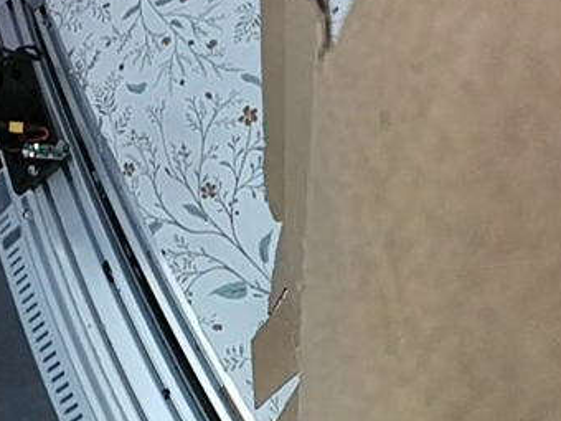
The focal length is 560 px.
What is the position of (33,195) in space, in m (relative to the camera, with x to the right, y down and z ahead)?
(-0.263, -0.013, 0.561)

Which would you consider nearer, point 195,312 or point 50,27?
point 195,312

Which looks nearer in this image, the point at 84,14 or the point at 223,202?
the point at 223,202

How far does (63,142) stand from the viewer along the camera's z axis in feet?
1.830

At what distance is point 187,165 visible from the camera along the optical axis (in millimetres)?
513

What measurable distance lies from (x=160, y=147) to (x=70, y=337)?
0.201 m

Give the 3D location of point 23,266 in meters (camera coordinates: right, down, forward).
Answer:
(-0.263, 0.060, 0.537)

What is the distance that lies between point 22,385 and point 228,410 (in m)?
0.219

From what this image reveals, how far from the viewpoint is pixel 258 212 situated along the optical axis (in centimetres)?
47.8

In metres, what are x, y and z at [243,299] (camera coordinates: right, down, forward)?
(-0.030, 0.073, 0.458)

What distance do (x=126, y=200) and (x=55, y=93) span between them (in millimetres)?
182

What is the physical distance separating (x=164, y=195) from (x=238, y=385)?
0.185 meters

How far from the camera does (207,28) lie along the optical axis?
55.8 centimetres

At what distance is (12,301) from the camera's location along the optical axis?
53.0cm

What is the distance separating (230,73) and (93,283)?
0.238 metres

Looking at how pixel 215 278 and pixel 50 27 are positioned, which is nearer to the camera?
pixel 215 278

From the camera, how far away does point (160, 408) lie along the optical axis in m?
0.449

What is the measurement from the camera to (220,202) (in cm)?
49.1

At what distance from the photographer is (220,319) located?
0.459m

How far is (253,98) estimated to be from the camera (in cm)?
51.5
